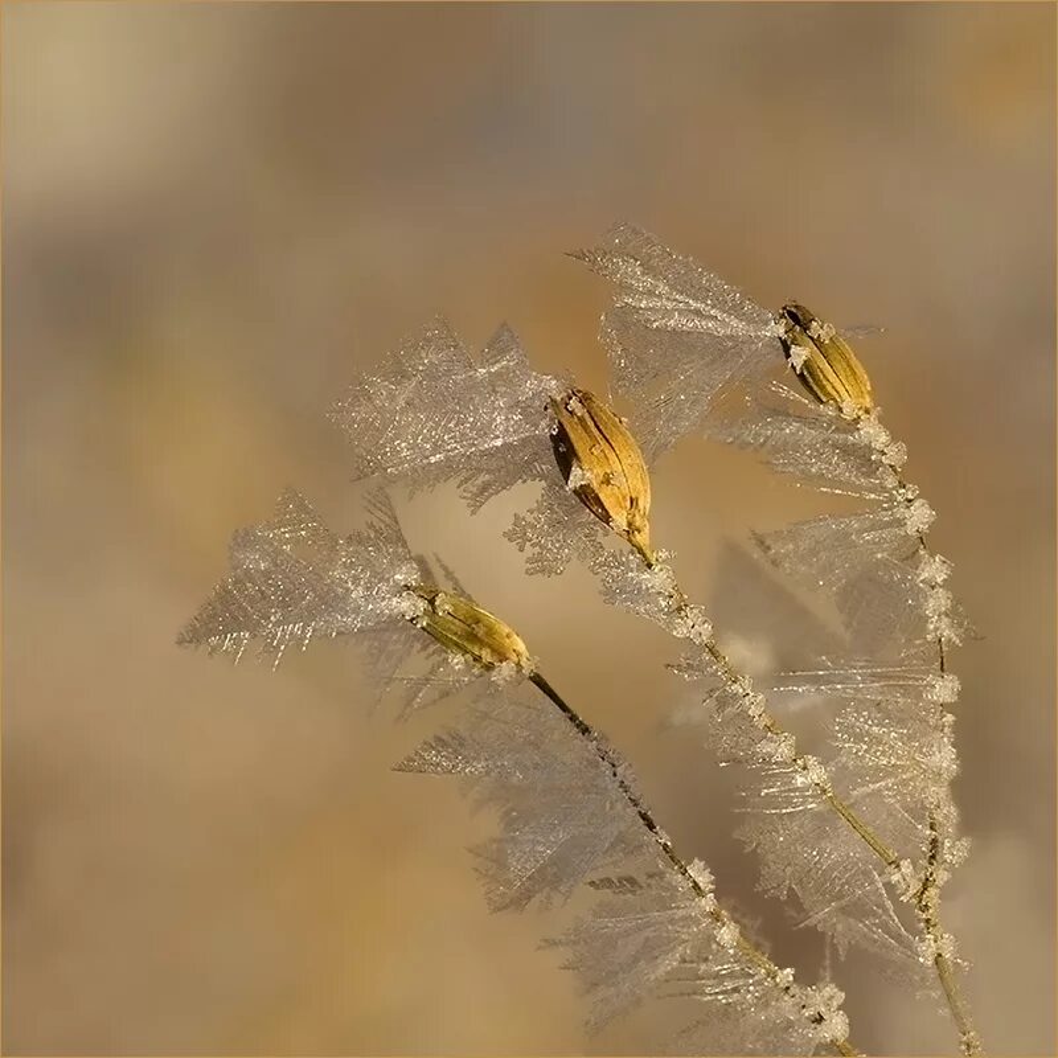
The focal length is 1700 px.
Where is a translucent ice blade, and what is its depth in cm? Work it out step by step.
Location: (303, 581)
Endpoints: (184, 628), (406, 549)
Size in the image = √((406 - 184)² + (628 - 549)²) = 236 px
Real size ≈ 1.5 cm
Depth = focal length · real size / size in the image = 1700 · 1.5 / 236 = 10.8 cm
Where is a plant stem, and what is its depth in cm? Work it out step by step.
Location: (858, 827)
Endpoints: (648, 561), (981, 1053)
Size in the image = √((981 - 648)² + (1053 - 561)²) = 594 px
Real size ≈ 3.8 cm
Depth = focal length · real size / size in the image = 1700 · 3.8 / 594 = 10.9 cm
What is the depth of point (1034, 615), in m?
0.13
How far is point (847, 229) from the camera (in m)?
0.14
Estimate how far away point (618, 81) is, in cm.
13.7
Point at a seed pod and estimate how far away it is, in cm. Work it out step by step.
Location: (603, 466)
Endpoints: (566, 393), (652, 564)
Size in the image = √((652 - 566)² + (564 - 393)²) = 191 px
Real size ≈ 1.2 cm
Depth = focal length · real size / size in the image = 1700 · 1.2 / 191 = 10.7 cm
